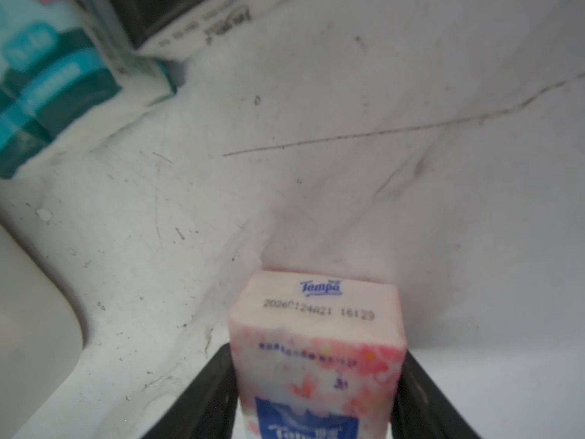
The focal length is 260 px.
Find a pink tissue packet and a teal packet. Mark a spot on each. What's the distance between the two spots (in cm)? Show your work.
Pink tissue packet: at (319, 337), depth ≈ 6.9 cm
Teal packet: at (53, 87), depth ≈ 5.9 cm
Offset across the image ≈ 8.5 cm
Depth offset = 6.9 − 5.9 = 1.0 cm
Distance = √(offset across the image² + depth offset²) = √(8.5² + 1.0²) = 8.6 cm
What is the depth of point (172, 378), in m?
0.139
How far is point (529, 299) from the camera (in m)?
0.085
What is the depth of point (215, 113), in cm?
8.0
